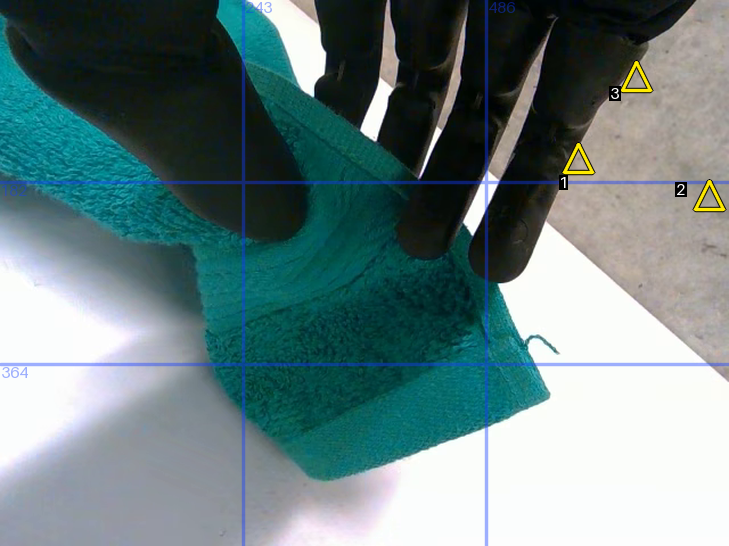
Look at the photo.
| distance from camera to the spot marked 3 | 21.6 inches |
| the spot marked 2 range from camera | 21.4 inches |
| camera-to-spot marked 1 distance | 23.9 inches |
